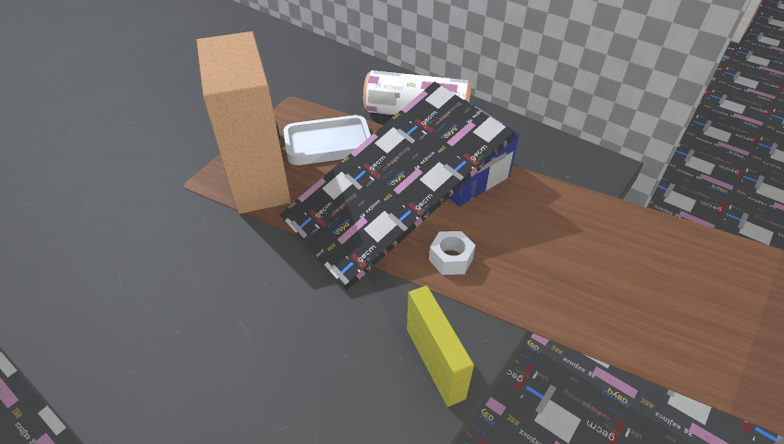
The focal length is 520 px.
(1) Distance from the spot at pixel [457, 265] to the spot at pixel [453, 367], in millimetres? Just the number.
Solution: 137
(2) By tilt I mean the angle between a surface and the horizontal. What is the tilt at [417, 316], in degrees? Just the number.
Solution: 89
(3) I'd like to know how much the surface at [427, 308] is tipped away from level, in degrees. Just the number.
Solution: 0
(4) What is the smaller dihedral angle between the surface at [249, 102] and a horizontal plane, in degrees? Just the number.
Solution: 90
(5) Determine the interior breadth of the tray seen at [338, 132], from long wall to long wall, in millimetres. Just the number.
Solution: 56
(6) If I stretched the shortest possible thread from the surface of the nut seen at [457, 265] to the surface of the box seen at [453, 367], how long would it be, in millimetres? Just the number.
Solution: 58
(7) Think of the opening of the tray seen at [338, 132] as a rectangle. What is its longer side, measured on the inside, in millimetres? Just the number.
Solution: 92
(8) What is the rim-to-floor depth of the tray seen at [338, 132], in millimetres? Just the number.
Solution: 8
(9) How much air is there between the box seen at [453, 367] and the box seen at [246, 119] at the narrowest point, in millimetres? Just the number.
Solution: 203
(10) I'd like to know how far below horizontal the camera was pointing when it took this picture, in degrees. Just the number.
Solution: 46
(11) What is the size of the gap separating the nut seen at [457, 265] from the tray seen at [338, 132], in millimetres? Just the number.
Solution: 164
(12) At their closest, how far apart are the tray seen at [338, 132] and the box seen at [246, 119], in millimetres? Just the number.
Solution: 9
